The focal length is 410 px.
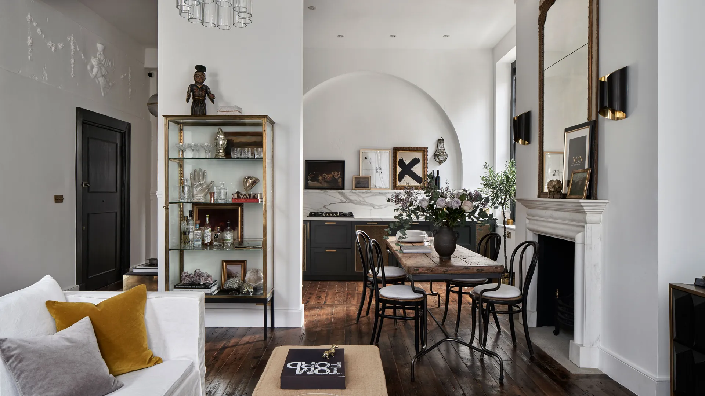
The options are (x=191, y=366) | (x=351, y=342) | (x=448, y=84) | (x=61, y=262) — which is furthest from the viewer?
(x=448, y=84)

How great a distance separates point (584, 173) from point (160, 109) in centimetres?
382

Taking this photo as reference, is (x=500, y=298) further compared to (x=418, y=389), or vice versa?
(x=500, y=298)

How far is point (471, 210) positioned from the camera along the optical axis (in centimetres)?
322

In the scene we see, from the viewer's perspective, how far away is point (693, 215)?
251cm

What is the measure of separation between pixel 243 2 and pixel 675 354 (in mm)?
3068

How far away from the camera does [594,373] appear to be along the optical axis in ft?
9.68

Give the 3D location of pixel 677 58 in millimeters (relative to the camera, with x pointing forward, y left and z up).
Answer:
(2486, -1954, 842)

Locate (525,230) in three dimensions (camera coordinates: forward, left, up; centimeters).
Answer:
(415, -173, -32)

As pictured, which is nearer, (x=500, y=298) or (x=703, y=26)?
(x=703, y=26)

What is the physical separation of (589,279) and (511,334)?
0.93m

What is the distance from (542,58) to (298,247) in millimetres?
2890

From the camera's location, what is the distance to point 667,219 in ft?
8.16

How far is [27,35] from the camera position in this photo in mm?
4273

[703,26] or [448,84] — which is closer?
[703,26]

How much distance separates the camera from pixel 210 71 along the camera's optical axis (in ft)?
13.3

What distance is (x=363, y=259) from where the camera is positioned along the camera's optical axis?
3.74 m

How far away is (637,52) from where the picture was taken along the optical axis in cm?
265

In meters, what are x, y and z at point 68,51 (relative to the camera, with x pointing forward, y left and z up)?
(4.86, 3.34, 1.72)

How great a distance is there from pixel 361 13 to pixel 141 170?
4.10 metres

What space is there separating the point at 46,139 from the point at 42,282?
10.8 feet

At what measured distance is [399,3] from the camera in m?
4.95

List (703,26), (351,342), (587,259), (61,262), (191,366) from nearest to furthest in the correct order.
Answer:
(191,366) < (703,26) < (587,259) < (351,342) < (61,262)
